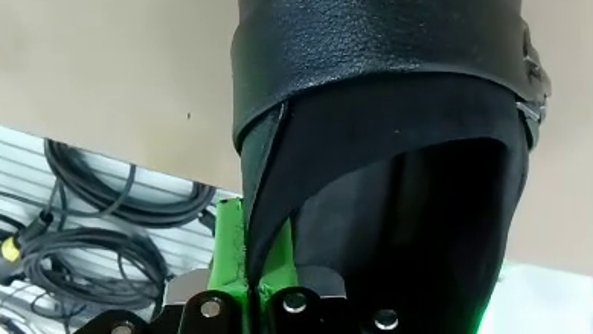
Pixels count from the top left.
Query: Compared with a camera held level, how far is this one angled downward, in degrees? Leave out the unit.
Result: 42
